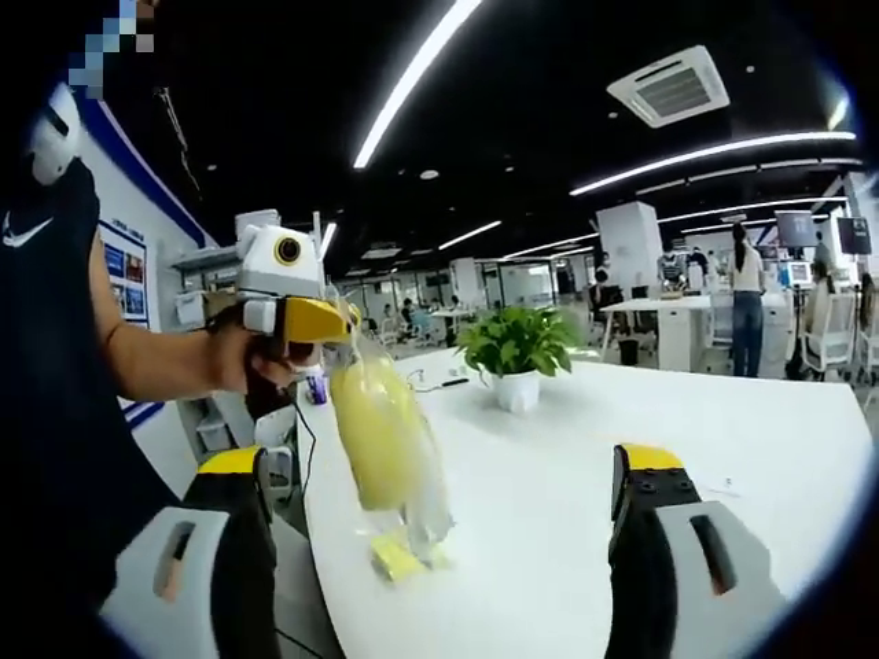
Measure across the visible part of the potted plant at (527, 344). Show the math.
Actual size ≈ 27.3 cm
Endpoints: (490, 375), (562, 318)
Apparent size = √((562 − 490)² + (375 − 318)²) = 92 px
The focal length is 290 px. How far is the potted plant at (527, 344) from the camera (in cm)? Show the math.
Depth = focal length × actual size / apparent size = 290 × 27.3 / 92 = 86.1 cm
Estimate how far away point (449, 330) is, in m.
5.838
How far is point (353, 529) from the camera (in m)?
0.403
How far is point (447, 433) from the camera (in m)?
0.777
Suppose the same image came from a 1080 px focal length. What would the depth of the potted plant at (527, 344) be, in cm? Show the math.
Depth = focal length × actual size / apparent size = 1080 × 27.3 / 92 = 320.5 cm
